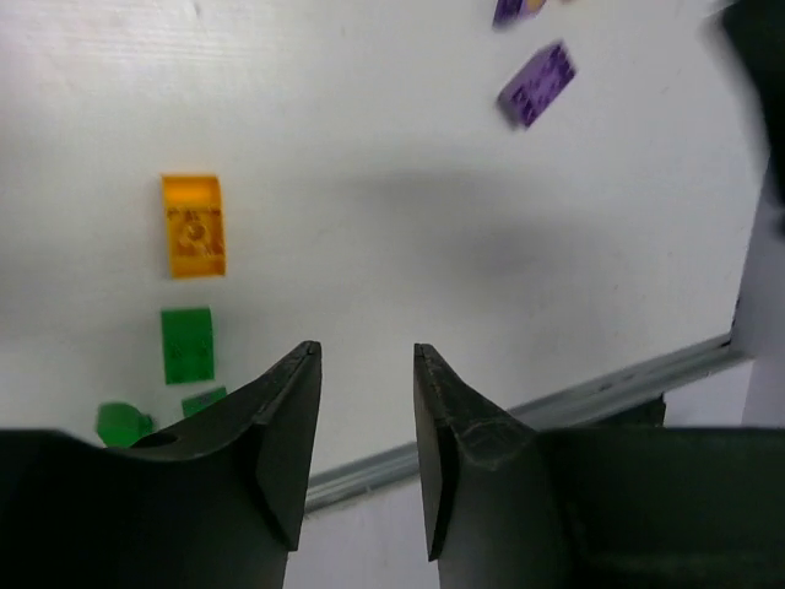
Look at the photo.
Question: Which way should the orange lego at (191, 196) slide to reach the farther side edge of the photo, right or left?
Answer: right

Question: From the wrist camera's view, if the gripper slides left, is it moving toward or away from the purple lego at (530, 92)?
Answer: away from

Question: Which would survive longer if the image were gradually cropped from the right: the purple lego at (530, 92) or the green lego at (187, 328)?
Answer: the green lego

